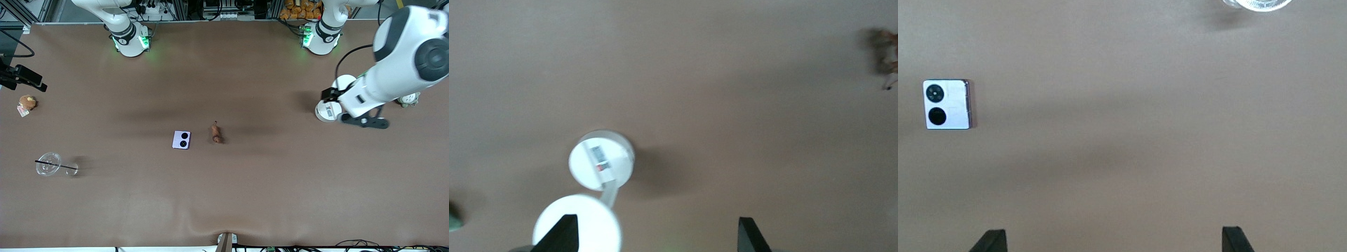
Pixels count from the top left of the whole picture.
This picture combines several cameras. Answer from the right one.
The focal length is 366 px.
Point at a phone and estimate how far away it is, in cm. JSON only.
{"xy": [949, 104], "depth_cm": 62.2}
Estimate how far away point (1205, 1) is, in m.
0.594
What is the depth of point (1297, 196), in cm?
63.9
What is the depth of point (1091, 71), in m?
0.620
